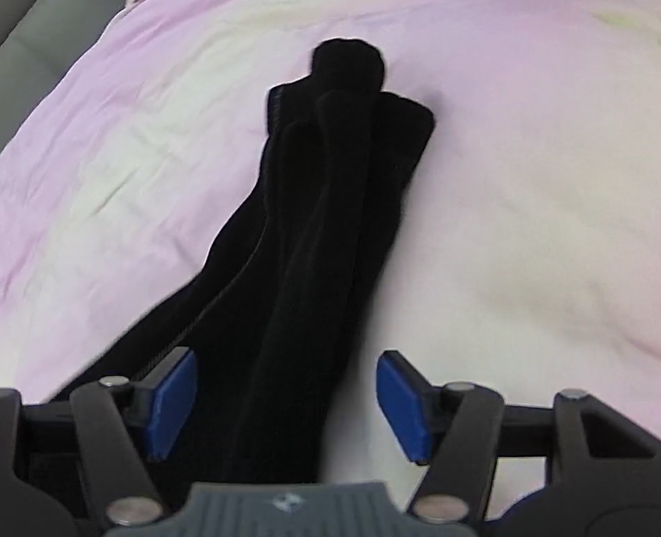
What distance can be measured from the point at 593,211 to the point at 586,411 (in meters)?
0.099

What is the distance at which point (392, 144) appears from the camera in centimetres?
21.5

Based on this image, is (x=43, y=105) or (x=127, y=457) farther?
(x=43, y=105)

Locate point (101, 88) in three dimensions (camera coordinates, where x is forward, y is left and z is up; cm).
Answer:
(49.7, 24.4, 19.2)

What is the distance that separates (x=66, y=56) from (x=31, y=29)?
91 millimetres

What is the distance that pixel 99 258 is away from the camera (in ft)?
1.098

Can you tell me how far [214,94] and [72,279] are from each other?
17.1 cm

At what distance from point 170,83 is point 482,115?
0.987ft

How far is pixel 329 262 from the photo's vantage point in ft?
0.574

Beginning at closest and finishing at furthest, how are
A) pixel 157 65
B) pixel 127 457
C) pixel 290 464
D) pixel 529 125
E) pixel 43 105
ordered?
1. pixel 127 457
2. pixel 290 464
3. pixel 529 125
4. pixel 157 65
5. pixel 43 105

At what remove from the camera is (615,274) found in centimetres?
14.8

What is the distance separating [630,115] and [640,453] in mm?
148

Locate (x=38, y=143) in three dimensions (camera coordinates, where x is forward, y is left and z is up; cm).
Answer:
(53.1, 34.1, 14.3)

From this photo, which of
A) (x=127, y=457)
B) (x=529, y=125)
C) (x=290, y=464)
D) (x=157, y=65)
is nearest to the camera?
(x=127, y=457)

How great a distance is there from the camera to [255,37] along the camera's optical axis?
377 mm

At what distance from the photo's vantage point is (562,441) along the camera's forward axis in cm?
7.5

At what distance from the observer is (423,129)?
0.725 feet

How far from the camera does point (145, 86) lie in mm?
439

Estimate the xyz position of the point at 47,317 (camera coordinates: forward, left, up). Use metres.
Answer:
(0.341, 0.205, -0.039)

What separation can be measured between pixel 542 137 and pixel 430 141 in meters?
0.052

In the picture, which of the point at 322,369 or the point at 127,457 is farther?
the point at 322,369

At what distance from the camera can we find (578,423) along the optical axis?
0.079 meters

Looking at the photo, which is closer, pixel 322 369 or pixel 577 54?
pixel 322 369
